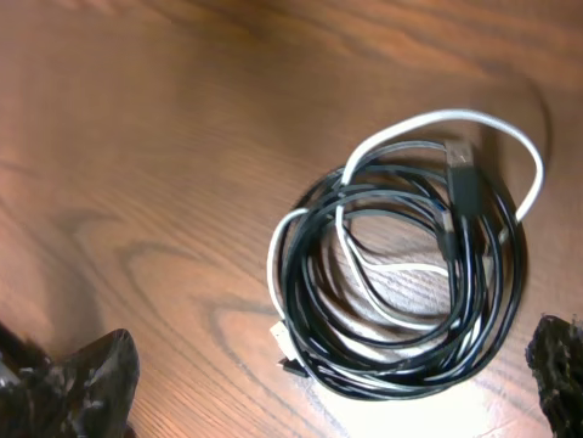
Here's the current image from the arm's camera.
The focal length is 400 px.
[request] Which one is deeper in the image, pixel column 515, row 111 or pixel column 91, row 28? Reply in plain English.
[reply] Pixel column 91, row 28 is farther.
